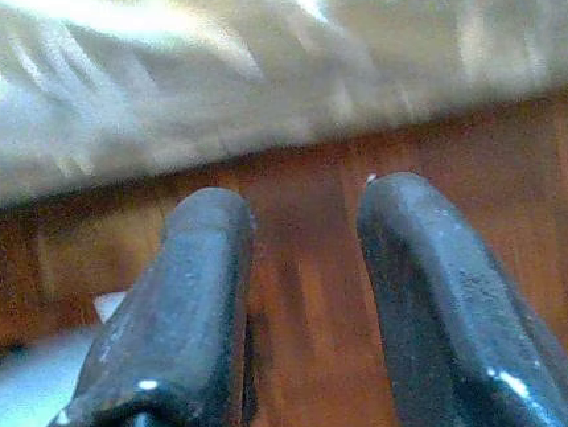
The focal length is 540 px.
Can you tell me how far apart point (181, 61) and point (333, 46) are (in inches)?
3.59

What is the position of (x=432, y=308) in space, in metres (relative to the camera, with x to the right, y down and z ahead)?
(0.018, 0.012, 0.063)

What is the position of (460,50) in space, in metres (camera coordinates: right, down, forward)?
(0.126, -0.117, 0.382)

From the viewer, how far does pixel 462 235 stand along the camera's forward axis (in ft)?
0.231

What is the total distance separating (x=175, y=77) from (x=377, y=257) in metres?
0.245

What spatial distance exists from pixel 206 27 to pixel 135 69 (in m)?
0.049

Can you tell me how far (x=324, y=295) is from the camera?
2.236 feet

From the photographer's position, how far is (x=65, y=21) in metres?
0.263

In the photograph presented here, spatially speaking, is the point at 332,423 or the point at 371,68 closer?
the point at 371,68

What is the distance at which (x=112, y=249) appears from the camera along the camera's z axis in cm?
68.6

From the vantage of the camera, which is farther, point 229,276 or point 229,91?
point 229,91

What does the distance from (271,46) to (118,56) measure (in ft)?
0.269

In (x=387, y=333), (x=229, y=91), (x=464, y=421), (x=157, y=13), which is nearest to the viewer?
(x=464, y=421)

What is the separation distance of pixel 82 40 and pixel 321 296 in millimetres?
478

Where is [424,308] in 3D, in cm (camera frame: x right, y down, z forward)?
(1.8, 1.2, 6.6)

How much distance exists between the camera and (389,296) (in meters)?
0.082

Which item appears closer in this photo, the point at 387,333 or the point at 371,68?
the point at 387,333

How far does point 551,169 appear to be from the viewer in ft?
2.212

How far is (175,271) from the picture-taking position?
0.218 feet

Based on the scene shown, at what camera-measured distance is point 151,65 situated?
0.291m

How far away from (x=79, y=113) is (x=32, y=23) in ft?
0.232

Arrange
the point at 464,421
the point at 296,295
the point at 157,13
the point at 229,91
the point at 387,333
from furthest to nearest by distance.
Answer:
the point at 296,295 → the point at 229,91 → the point at 157,13 → the point at 387,333 → the point at 464,421

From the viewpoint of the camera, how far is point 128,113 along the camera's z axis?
1.103 feet
